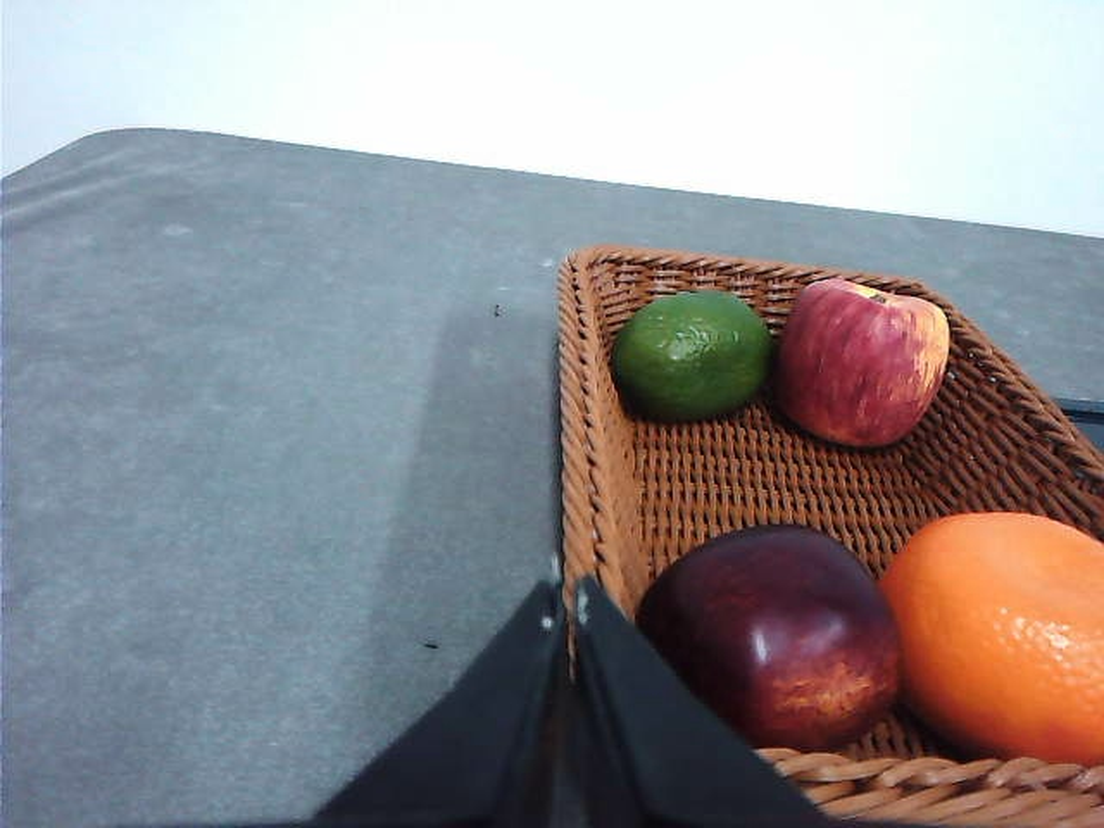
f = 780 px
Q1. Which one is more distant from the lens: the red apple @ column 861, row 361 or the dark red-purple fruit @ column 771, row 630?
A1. the red apple

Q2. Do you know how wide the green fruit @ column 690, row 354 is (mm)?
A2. roughly 73 mm

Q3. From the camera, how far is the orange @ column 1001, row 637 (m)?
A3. roughly 0.203 m

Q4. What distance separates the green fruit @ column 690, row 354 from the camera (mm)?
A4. roughly 333 mm

